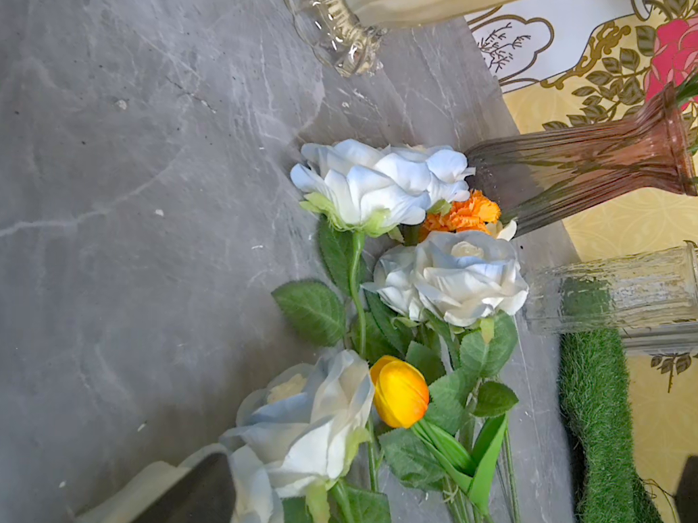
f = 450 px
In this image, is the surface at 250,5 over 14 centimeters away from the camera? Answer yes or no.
yes
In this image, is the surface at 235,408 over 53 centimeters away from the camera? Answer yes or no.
no
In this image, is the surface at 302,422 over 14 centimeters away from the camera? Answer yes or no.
yes
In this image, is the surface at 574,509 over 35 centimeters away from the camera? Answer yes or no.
yes
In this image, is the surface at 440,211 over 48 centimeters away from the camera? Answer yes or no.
no
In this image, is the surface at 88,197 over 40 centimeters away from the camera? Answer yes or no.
no
